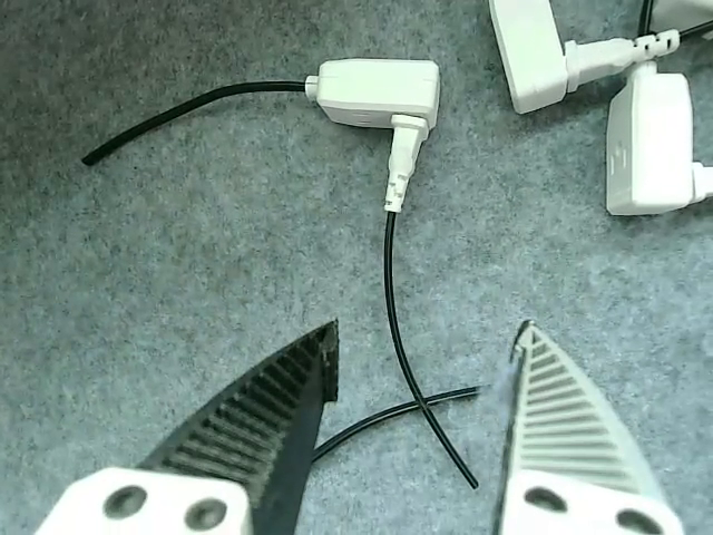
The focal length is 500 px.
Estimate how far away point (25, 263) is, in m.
0.27
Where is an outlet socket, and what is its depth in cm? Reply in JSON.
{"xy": [372, 91], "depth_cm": 20.1}
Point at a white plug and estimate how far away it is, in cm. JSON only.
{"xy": [403, 168], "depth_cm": 20.7}
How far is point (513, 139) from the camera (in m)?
0.22
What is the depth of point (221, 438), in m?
0.09
